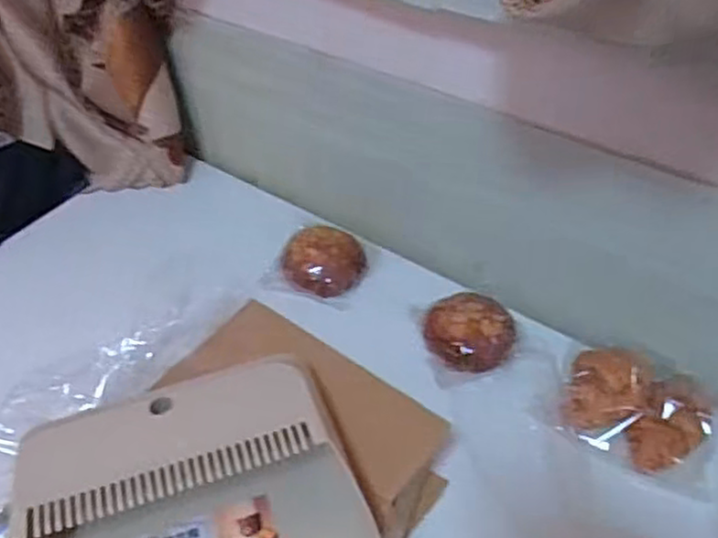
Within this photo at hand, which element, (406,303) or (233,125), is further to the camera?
(233,125)

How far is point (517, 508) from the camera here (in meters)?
0.681

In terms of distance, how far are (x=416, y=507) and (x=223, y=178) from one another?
607 mm

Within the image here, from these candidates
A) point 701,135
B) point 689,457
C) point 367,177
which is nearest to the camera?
point 701,135

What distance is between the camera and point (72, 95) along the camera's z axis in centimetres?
107.3

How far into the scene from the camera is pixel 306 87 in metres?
0.914

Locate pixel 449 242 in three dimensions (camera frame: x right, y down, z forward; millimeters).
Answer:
(117, -34, 917)

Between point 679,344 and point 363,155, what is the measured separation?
1.451ft

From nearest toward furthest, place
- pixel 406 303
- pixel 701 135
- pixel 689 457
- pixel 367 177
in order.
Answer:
pixel 701 135 < pixel 689 457 < pixel 406 303 < pixel 367 177

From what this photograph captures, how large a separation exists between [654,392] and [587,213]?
199 millimetres

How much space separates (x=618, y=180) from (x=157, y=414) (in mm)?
504

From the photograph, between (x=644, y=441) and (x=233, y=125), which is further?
(x=233, y=125)

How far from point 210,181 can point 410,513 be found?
60.6cm

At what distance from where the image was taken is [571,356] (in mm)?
789

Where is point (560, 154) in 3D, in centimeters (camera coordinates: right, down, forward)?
(21.4, -12.2, 75.5)

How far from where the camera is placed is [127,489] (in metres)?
0.515

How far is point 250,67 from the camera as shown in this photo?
37.19 inches

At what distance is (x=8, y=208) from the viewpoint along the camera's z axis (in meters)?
1.056

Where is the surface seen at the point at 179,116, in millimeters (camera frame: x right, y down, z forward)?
(-260, -222, 1005)

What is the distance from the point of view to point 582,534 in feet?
2.171

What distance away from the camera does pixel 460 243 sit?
2.966 ft

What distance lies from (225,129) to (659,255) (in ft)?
2.072

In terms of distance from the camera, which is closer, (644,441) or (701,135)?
(701,135)
